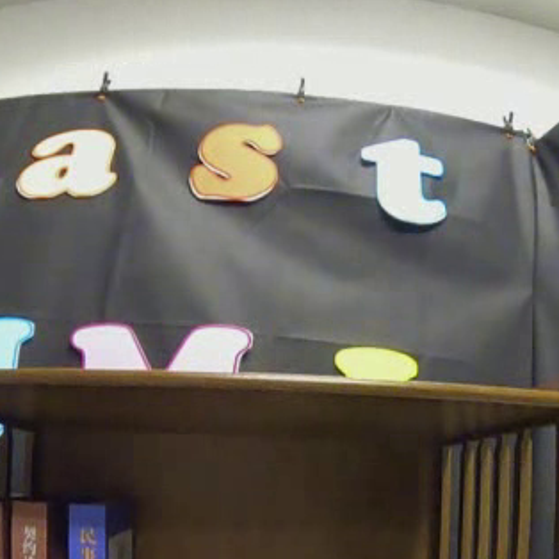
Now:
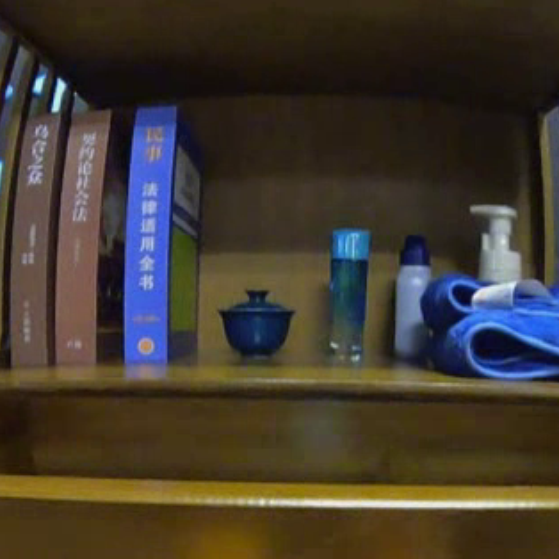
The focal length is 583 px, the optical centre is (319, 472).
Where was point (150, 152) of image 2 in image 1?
[84, 552]
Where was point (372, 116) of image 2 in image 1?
[288, 460]
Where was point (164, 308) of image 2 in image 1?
out of view
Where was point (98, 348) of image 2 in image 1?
out of view
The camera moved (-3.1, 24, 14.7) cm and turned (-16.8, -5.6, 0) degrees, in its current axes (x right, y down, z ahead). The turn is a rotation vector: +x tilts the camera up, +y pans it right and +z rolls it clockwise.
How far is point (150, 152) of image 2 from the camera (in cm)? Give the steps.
In image 1: (84, 552)
Lens distortion: too large to triangulate
Depth ~ 40.9 cm
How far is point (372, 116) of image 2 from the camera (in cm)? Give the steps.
In image 1: (288, 460)
Lens distortion: too large to triangulate
Depth ~ 54.8 cm
